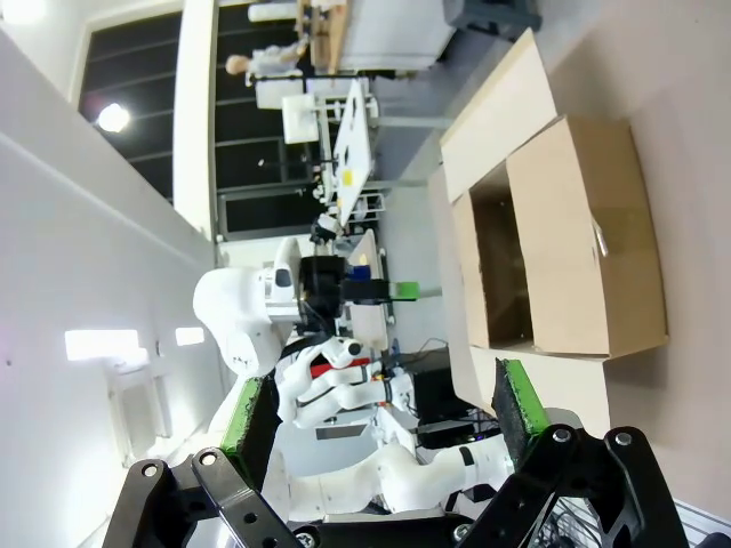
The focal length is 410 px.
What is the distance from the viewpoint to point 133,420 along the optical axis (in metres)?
2.384

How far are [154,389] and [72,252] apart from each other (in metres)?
1.370

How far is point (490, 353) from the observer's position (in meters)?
0.627

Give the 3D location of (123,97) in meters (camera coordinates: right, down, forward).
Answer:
(-3.052, -2.354, 4.228)

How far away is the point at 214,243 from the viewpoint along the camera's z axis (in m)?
4.927

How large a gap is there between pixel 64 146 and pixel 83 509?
1899 millimetres

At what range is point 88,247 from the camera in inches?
80.29

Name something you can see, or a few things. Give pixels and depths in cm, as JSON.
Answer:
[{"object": "box", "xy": [583, 240], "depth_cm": 37.7}]

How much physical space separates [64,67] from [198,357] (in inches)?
145.03

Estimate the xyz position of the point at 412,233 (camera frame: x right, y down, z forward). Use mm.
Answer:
(421, -466, 3751)

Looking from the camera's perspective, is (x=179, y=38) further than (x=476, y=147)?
Yes

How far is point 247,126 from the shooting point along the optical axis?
5.150 meters

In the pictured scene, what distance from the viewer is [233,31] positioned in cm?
467.4

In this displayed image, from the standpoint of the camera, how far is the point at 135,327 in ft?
8.574

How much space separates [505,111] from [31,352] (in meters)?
1.960

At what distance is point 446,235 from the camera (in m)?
1.046

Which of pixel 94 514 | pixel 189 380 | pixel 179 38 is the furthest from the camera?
pixel 179 38

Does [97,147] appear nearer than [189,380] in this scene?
Yes
